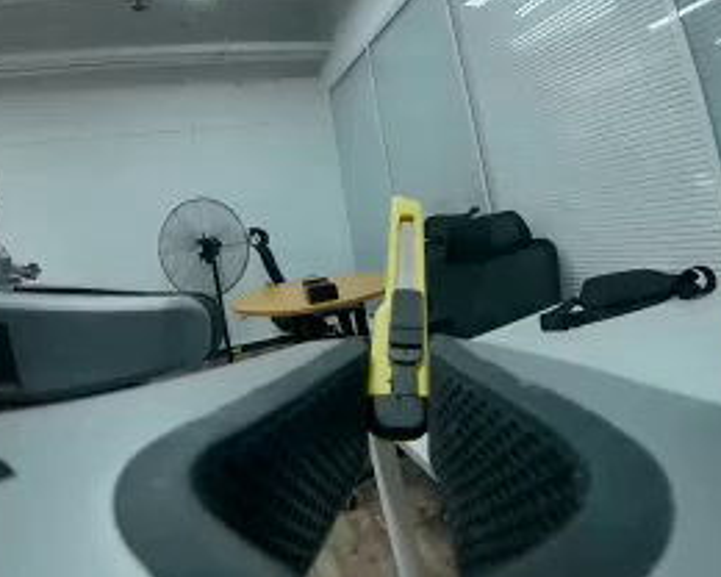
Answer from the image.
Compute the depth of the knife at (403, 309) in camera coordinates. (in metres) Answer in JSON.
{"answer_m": 0.129}
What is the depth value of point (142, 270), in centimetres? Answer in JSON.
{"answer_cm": 355.7}
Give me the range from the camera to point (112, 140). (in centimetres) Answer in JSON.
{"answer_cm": 336.0}
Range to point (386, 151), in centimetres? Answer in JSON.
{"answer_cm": 279.3}
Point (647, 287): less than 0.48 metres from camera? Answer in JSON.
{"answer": false}
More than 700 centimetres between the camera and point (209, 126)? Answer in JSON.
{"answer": false}
